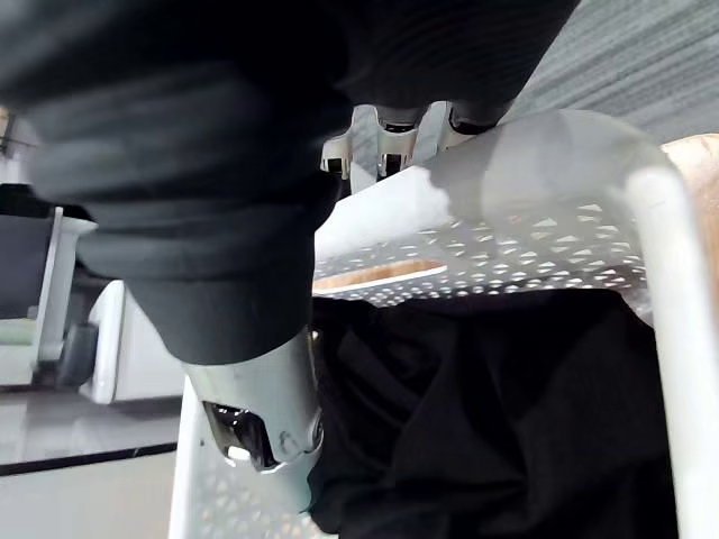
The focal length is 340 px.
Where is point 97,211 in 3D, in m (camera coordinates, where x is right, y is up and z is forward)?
(-0.039, 0.011, 0.052)

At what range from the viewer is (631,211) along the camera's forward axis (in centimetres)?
8.1

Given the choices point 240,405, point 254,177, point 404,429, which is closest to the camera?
point 254,177

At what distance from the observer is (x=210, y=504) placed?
0.211m

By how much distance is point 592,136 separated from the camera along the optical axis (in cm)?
7.9

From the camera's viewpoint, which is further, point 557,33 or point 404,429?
point 404,429

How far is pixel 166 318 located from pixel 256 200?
0.098 feet

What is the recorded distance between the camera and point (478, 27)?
0.060 m

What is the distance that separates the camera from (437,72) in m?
0.070

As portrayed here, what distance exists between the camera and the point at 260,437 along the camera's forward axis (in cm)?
7.5

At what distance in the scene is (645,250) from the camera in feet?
0.265

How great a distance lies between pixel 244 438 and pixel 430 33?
8.8 centimetres

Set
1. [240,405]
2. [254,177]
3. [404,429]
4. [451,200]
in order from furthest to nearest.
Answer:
[404,429] → [451,200] → [240,405] → [254,177]

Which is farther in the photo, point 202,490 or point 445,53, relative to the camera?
point 202,490

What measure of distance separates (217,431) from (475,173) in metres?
0.097

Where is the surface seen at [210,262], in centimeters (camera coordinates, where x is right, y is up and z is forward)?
(-2.3, 0.3, 5.5)

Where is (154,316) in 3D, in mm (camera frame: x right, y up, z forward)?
(-37, -6, 64)

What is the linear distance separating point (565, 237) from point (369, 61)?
9.4 centimetres

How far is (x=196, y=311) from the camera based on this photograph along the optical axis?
6.3cm

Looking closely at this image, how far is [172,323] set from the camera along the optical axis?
6.4cm

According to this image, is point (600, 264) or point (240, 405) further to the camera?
point (600, 264)

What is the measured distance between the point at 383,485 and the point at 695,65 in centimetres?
74.1
